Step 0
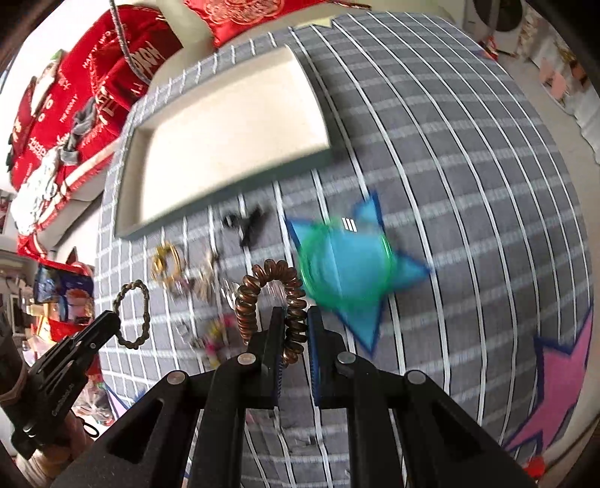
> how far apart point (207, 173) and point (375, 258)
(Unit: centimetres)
19.0
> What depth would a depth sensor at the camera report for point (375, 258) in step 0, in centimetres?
17.0
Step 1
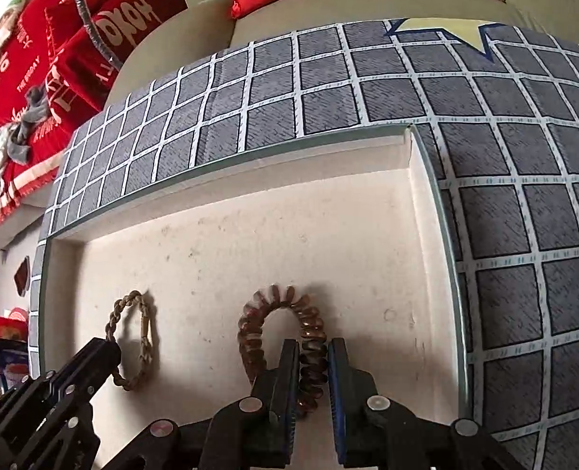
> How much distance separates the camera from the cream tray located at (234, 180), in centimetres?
15.2
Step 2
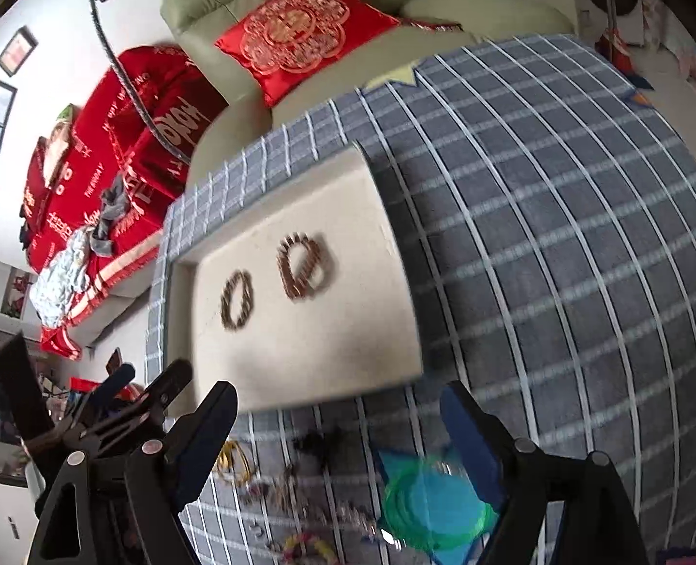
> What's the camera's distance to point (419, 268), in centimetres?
22.5
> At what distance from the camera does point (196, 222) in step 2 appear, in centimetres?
42.8
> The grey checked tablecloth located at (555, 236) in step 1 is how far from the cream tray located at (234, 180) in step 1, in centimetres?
17.5
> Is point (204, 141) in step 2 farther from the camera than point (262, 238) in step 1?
yes
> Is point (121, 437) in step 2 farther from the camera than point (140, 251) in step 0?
no
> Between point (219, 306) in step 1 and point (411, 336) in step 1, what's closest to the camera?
point (411, 336) in step 1
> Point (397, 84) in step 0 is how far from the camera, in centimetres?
18.4
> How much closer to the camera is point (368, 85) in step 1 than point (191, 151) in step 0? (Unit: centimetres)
7.4
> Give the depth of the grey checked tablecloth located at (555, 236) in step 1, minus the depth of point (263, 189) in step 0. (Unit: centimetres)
-10.2
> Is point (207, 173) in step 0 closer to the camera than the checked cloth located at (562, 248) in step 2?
no
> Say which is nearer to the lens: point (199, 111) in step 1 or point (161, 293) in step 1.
point (161, 293) in step 1
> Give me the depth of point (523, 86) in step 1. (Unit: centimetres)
13.4
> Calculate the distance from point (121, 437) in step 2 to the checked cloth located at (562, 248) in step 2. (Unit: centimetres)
31.5
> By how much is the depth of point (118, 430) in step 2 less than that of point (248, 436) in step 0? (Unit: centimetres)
4.8
